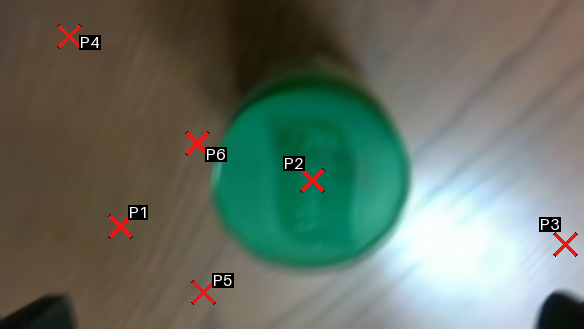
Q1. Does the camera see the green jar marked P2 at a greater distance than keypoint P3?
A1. No

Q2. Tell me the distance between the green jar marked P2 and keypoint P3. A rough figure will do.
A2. Around 19 centimetres, point to point.

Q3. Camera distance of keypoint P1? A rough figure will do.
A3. I'd say 24 centimetres.

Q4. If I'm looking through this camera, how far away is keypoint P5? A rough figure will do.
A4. That's 26 centimetres.

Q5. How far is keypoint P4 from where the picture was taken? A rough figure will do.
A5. Approximately 20 centimetres.

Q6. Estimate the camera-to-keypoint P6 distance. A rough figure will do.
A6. Close to 22 centimetres.

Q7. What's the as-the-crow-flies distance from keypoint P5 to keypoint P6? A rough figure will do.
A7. Somewhere around 10 centimetres.

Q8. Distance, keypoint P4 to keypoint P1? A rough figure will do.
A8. roughly 10 centimetres

